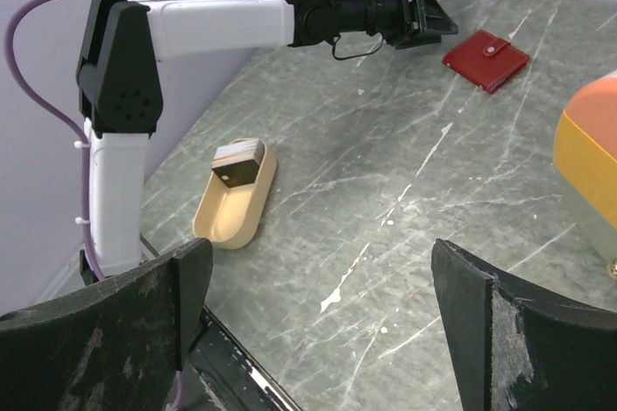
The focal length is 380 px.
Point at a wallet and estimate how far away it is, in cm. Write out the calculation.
Location: (485, 58)
Endpoints: (471, 82), (500, 38)
Span in the image = √((500 − 471)² + (82 − 38)²) = 53 px
Physical span ≈ 8.3 cm
Distance from the camera = focal length × physical span ÷ span in the image = 380 × 8.3 ÷ 53 = 59.5 cm
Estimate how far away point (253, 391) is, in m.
0.487
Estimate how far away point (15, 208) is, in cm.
65.2
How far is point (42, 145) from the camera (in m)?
0.644
